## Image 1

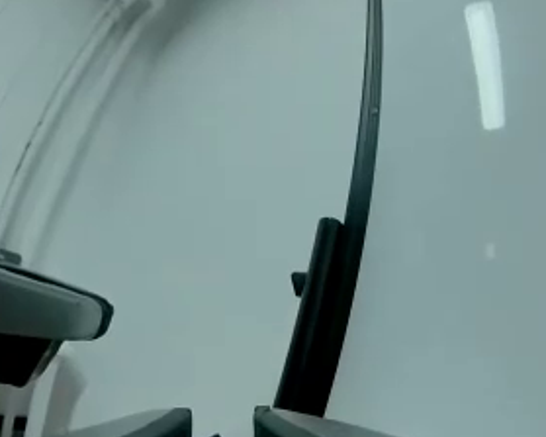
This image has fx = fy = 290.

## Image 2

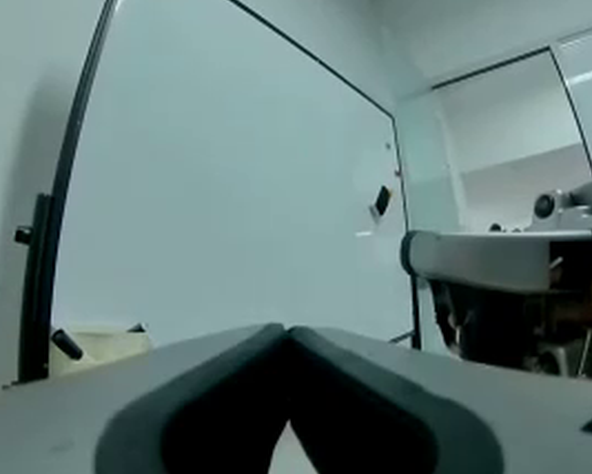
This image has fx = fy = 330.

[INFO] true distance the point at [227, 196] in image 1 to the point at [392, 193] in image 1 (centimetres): 63.7
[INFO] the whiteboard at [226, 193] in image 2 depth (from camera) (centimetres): 61.9
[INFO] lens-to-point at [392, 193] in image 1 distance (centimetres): 23.2
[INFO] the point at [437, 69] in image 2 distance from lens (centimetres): 203.9
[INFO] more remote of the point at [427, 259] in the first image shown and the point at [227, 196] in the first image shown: point at [227, 196] in the first image shown
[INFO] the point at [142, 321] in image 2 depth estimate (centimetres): 47.8
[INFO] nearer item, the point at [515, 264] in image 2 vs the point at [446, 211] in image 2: point at [515, 264] in image 2
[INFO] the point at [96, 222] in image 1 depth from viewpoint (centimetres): 127.9
